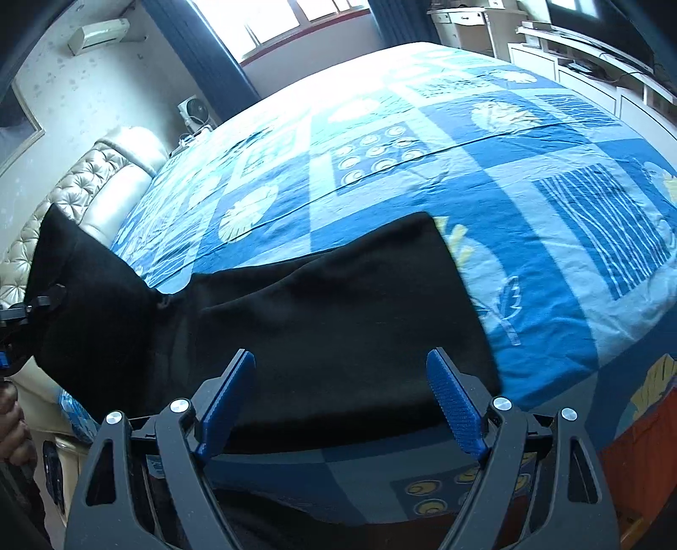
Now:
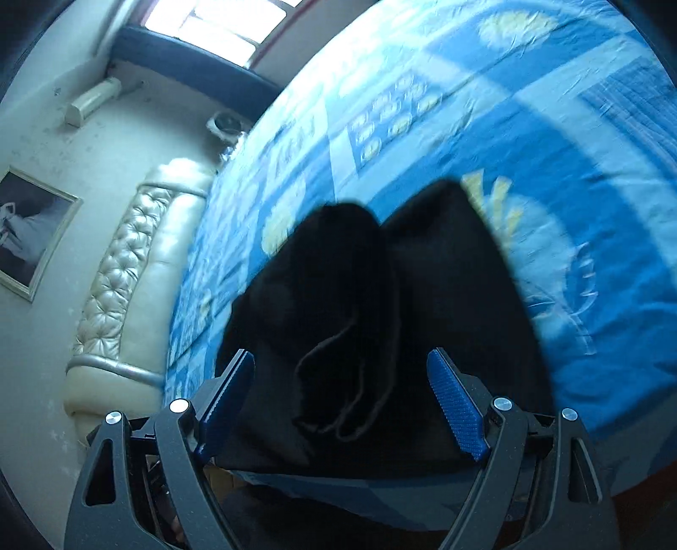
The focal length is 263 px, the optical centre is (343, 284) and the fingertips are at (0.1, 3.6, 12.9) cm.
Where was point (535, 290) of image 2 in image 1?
[475, 301]
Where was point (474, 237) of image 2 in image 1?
[440, 257]
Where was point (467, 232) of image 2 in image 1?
[435, 253]
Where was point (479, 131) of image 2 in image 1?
[452, 188]
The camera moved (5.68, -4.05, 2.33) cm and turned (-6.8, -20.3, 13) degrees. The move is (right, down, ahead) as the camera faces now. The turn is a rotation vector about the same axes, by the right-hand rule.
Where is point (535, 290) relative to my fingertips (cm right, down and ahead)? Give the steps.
Same point in image 1: (475, 301)
Lens distortion: too large to triangulate
Depth by eye ≈ 11.5 cm
Right of the camera ≈ 10.5 cm
Down from the camera ≈ 0.3 cm
From the fingertips = (right, down, depth) - fingertips = (10.5, 0.3, 11.5) - (0.1, 3.6, 12.9) = (10.4, -3.3, -1.4) cm
Is that point where the fingertips would close? no
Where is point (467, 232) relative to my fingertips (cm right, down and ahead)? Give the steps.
Same point in image 1: (435, 253)
Lens distortion: small
Without the rotation = (435, 253) rotated by (6.8, 20.3, -13) degrees = (548, 173)
Shift in x = 548 - 467 = 81 px
Pixels from centre = 548 - 343 = 205 px
Depth = (focal length · move right - pixels from centre · move ahead) / shift = (263 · 5.68 - 205 · 2.33) / 81 = (1493.84 - 477.65) / 81 = 1016.19 / 81 = 12.5 cm
Right of the camera ≈ 6.5 cm
Down from the camera ≈ -2.7 cm
From the fingertips = (right, down, depth) - fingertips = (6.5, -2.7, 12.5) - (0.1, 3.6, 12.9) = (6.4, -6.3, -0.4) cm
Is that point where the fingertips would close? no
